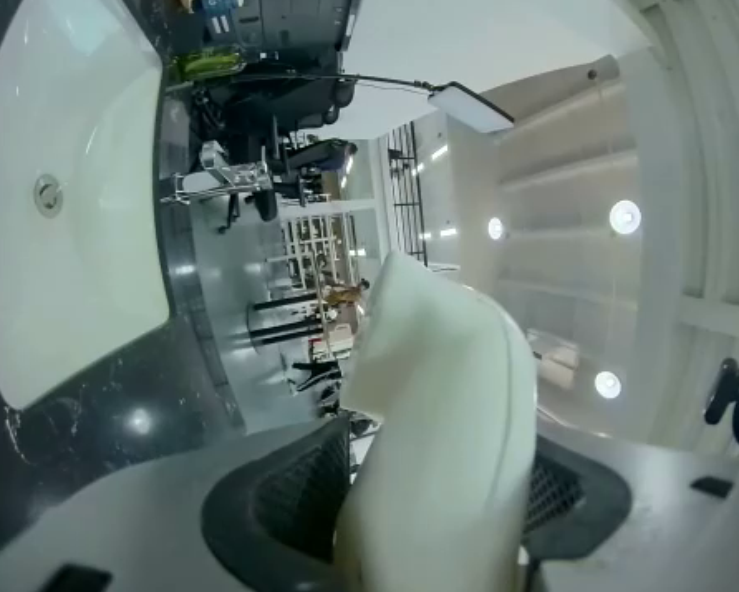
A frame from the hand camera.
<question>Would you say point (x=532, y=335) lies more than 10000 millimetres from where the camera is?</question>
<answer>no</answer>
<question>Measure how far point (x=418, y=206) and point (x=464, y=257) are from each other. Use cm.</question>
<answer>194.5</answer>
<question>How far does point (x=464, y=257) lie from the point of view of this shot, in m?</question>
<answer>6.620</answer>
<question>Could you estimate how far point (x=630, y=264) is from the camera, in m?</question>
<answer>3.060</answer>
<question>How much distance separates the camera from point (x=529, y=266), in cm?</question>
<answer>560.6</answer>
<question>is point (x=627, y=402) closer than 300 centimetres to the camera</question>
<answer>yes</answer>
